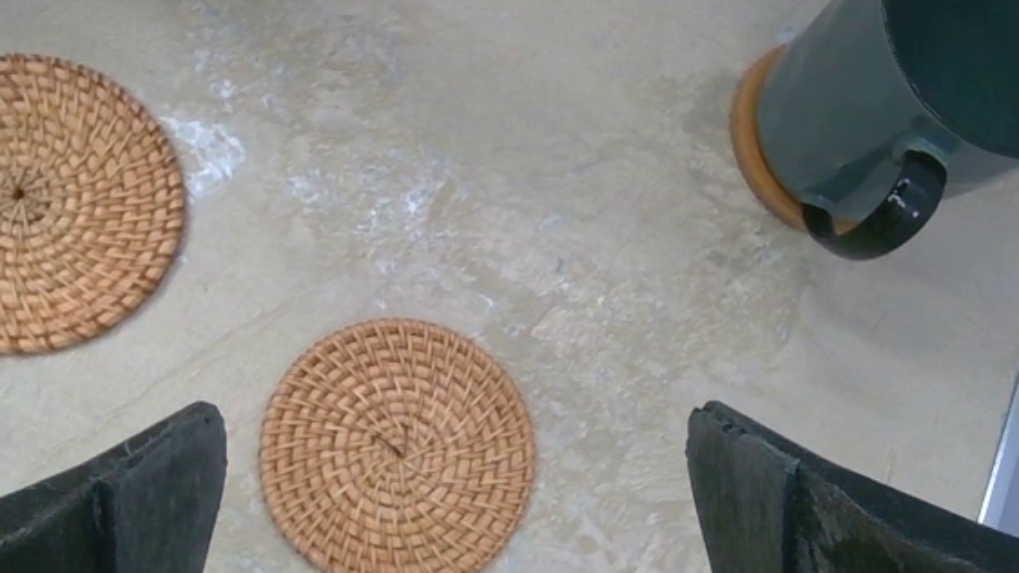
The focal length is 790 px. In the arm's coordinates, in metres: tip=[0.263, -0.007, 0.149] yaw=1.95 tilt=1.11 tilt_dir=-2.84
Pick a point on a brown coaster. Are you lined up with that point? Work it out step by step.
Brown coaster: pixel (399, 432)
Going straight down, the gripper lands at: (397, 456)
Gap right in the image ≈ 0.001 m
Gap up in the image ≈ 0.008 m
Image right, in the arm's axes = (cos(yaw), sin(yaw)) = (cos(1.95), sin(1.95)) = (-0.370, 0.929)
Image up, in the arm's axes = (-sin(yaw), cos(yaw)) = (-0.929, -0.370)
Move = gap right × image right + gap up × image up = 0.001 × (-0.370, 0.929) + 0.008 × (-0.929, -0.370) = (-0.008, -0.002) m
Target = tip + move = (0.263, -0.007) + (-0.008, -0.002) = (0.255, -0.009) m
Length of the move = √((-0.008)² + (-0.002)²) = 0.008 m
Lined up (within 0.02 m)? 0.008 < 0.02, so yes
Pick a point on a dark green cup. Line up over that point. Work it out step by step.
Dark green cup: pixel (949, 78)
Going straight down, the gripper lands at: (397, 456)
Gap right in the image ≈ 0.218 m
Gap up in the image ≈ 0.151 m
Image right, in the arm's axes = (cos(yaw), sin(yaw)) = (cos(1.95), sin(1.95)) = (-0.370, 0.929)
Image up, in the arm's axes = (-sin(yaw), cos(yaw)) = (-0.929, -0.370)
Move = gap right × image right + gap up × image up = 0.218 × (-0.370, 0.929) + 0.151 × (-0.929, -0.370) = (-0.221, 0.147) m
Target = tip + move = (0.263, -0.007) + (-0.221, 0.147) = (0.042, 0.140) m
Length of the move = √((-0.221)² + 0.147²) = 0.265 m
Lined up before moving (within 0.02 m)? 0.265 ≥ 0.02, so no
